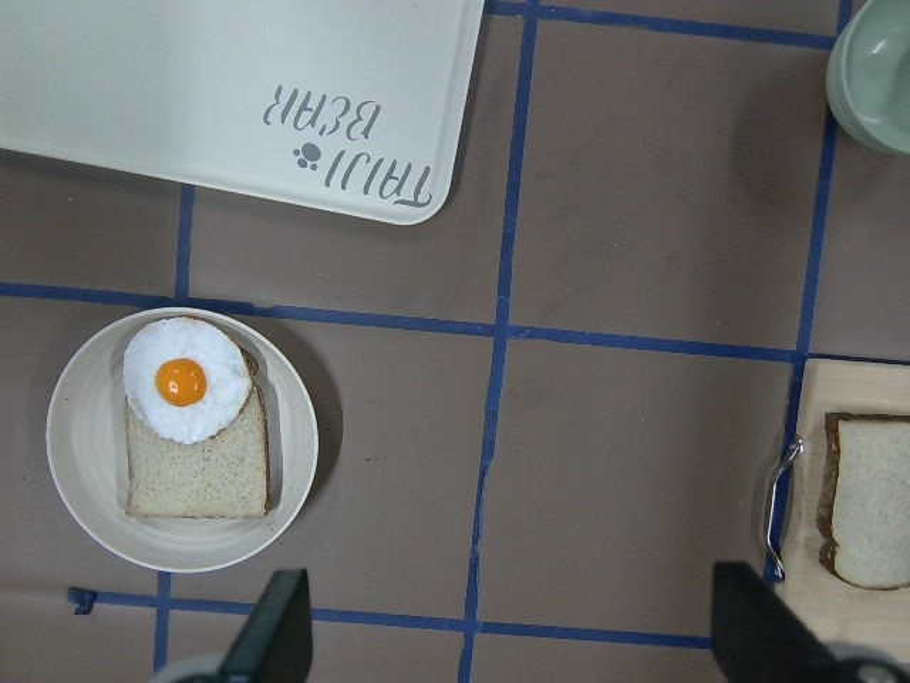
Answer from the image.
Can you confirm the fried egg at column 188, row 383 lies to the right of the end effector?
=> No
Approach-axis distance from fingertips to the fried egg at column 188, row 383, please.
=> 320 millimeters along the approach axis.
